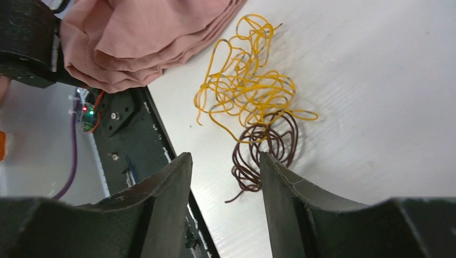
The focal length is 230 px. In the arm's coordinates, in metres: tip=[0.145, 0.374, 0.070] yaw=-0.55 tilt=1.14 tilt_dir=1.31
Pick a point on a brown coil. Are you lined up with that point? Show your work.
Brown coil: at (246, 173)
Where the gripper would land, going straight down: (262, 159)
Offset right in the picture ≈ -0.015 m
Offset up in the picture ≈ -0.012 m
Picture right, in the arm's axes = (cos(yaw), sin(yaw)) = (cos(-0.55), sin(-0.55)) = (0.853, -0.523)
Picture up, in the arm's axes = (-sin(yaw), cos(yaw)) = (0.523, 0.853)
Move = offset right × picture right + offset up × picture up = -0.015 × (0.853, -0.523) + (-0.012) × (0.523, 0.853) = (-0.019, -0.002) m
Target = tip + move = (0.145, 0.374) + (-0.019, -0.002) = (0.126, 0.372) m
Length of the move = √((-0.019)² + (-0.002)²) = 0.019 m
Lined up (within 0.02 m)? 0.019 < 0.02, so yes
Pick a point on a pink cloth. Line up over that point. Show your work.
Pink cloth: at (130, 37)
Where the gripper would land, going straight down: (262, 159)
Offset right in the picture ≈ -0.164 m
Offset up in the picture ≈ 0.155 m
Picture right, in the arm's axes = (cos(yaw), sin(yaw)) = (cos(-0.55), sin(-0.55)) = (0.853, -0.523)
Picture up, in the arm's axes = (-sin(yaw), cos(yaw)) = (0.523, 0.853)
Move = offset right × picture right + offset up × picture up = -0.164 × (0.853, -0.523) + 0.155 × (0.523, 0.853) = (-0.059, 0.218) m
Target = tip + move = (0.145, 0.374) + (-0.059, 0.218) = (0.086, 0.592) m
Length of the move = √((-0.059)² + 0.218²) = 0.226 m
Lined up already (within 0.02 m)? 0.226 ≥ 0.02, so no
